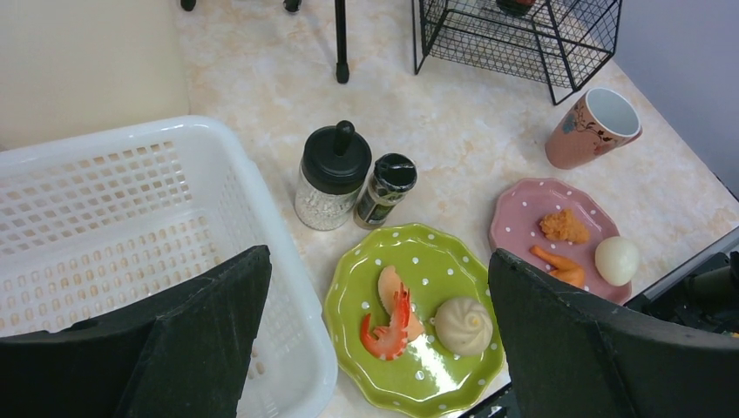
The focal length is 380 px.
Lining my fingers up with the mug seen at (599, 126) takes a sideways move of 276 mm to the right.
To line up with the green plate seen at (430, 383), the gripper must shift right.
The separation between the fingertips and the white basket seen at (137, 202) measures 299 mm.
